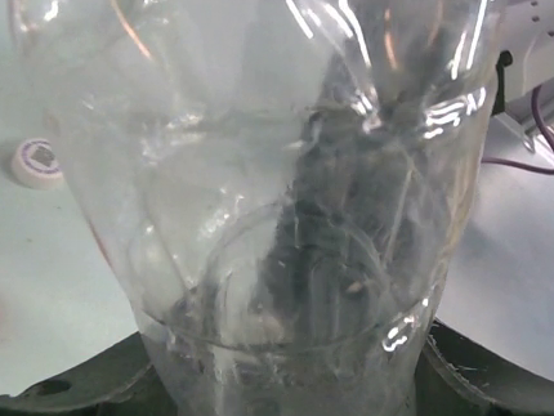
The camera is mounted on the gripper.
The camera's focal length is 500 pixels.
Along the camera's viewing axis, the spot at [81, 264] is 11.6 in out.
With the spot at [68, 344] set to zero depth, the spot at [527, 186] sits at 15.7 in.
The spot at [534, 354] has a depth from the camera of 18.8 in.
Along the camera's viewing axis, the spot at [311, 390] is 2.5 in out.
